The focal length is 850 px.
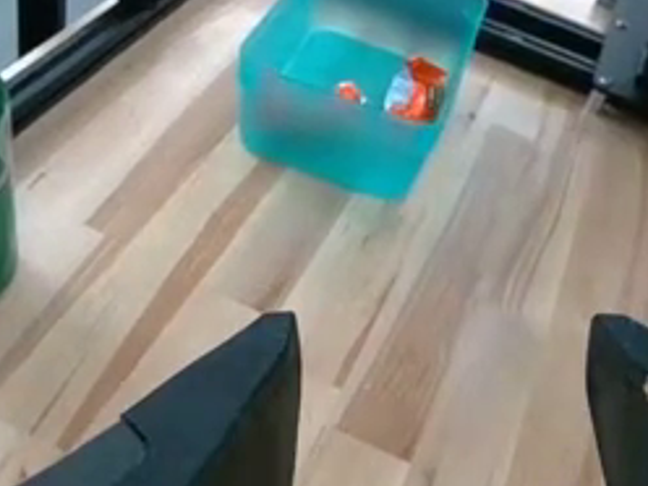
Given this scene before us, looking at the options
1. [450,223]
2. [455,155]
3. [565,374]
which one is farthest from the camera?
[455,155]

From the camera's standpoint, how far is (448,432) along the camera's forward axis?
1.342ft

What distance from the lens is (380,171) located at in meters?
0.501

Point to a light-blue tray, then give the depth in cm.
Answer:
[317, 113], 48.3 cm

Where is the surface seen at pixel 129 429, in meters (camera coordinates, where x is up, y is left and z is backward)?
(-0.016, 0.017, -0.074)

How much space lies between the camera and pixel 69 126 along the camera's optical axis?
508 mm

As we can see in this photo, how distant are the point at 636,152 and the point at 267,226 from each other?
0.298m

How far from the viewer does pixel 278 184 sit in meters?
0.510

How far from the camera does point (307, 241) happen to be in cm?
48.1

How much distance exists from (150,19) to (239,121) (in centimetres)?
11.3

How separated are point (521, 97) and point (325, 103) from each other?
219mm

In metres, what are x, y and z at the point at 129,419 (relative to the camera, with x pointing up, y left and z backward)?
(-0.016, 0.017, -0.077)

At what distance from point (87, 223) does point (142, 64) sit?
0.154m

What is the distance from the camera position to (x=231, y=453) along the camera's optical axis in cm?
7.3

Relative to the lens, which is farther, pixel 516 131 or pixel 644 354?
pixel 516 131

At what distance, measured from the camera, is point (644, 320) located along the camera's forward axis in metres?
0.490

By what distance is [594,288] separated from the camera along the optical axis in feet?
1.639

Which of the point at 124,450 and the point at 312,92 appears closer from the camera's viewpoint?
the point at 124,450
